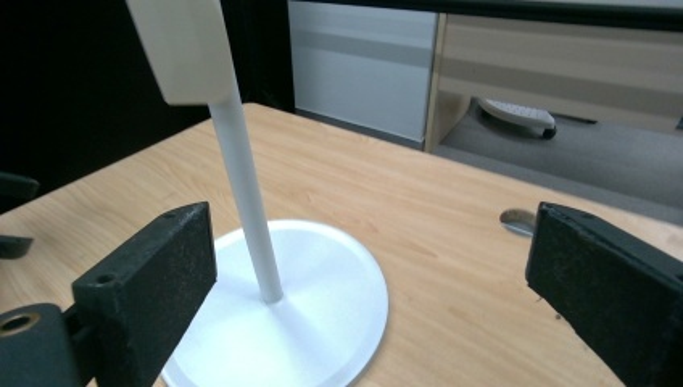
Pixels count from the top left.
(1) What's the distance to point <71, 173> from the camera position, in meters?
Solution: Looks like 1.287 m.
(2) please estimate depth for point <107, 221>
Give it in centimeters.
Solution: Point <107, 221> sits about 42.9 cm away.
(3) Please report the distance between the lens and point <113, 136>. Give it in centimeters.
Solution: The camera is 137.9 cm from point <113, 136>.
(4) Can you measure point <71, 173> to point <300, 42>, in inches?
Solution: approx 44.5 in
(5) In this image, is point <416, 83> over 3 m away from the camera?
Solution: Nope
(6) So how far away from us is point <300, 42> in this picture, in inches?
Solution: 67.9 in, roughly.
